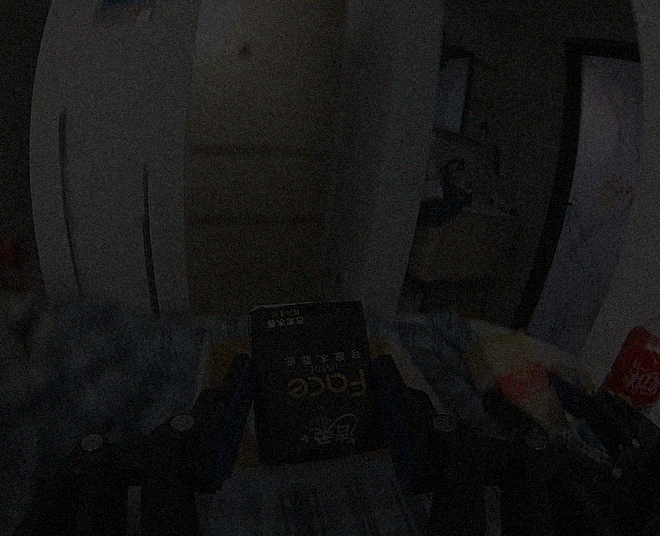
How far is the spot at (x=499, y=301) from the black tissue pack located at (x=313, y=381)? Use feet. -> Around 7.7 feet.
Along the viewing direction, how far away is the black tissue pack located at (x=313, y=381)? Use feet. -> Around 0.4 feet.
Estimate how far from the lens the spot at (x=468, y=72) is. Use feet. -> Around 5.4 feet.
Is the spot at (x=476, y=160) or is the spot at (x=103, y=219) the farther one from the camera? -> The spot at (x=476, y=160).
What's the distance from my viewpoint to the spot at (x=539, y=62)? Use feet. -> Around 4.9 feet.
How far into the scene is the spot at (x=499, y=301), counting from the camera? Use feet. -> Around 6.8 feet.
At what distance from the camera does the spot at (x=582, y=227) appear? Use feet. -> Around 4.9 feet.
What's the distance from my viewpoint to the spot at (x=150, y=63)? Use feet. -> Around 3.6 feet.
